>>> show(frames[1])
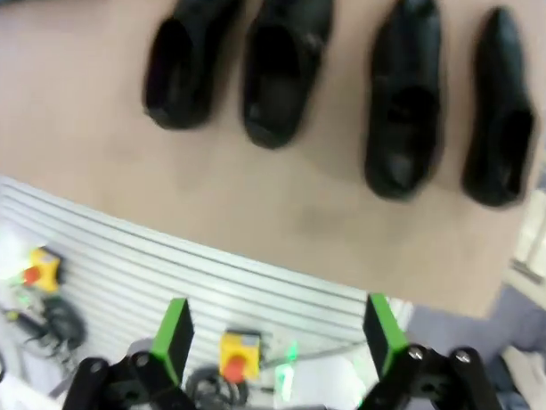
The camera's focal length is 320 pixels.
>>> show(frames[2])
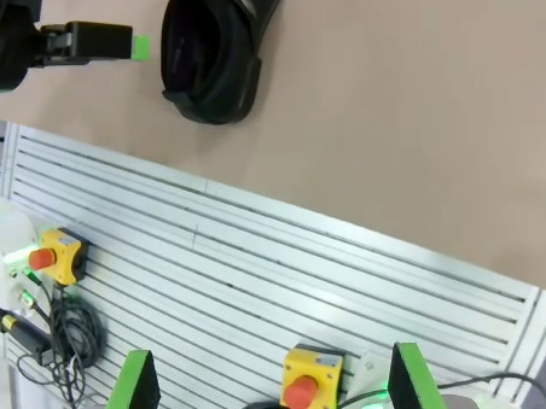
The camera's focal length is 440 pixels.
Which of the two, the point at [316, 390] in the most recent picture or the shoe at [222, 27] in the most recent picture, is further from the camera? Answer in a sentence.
The point at [316, 390] in the most recent picture is further away.
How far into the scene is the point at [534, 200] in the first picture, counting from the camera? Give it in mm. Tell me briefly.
1006 mm or so.
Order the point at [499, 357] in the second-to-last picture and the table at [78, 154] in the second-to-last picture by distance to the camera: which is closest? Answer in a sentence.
The table at [78, 154] in the second-to-last picture is closer.
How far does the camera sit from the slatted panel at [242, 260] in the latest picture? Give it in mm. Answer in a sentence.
The depth is 633 mm.
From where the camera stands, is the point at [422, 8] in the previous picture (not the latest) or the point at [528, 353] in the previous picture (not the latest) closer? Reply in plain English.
The point at [422, 8] in the previous picture (not the latest), by the look of it.
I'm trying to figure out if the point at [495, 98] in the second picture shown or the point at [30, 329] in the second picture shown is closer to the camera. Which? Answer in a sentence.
It's the point at [495, 98] in the second picture shown.
